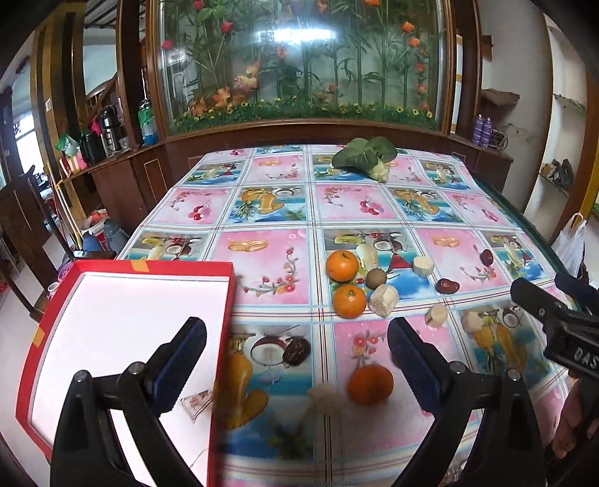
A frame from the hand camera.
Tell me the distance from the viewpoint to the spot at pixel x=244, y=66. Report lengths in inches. About 37.0 inches.
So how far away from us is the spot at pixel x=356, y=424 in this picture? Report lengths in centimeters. About 13.6 centimeters.
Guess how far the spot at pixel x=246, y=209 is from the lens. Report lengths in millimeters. About 371 millimeters.
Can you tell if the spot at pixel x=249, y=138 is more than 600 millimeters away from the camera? Yes.
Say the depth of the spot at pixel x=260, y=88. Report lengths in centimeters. About 105.2 centimeters.
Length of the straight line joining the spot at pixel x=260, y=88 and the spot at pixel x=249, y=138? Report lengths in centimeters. About 30.8 centimeters.
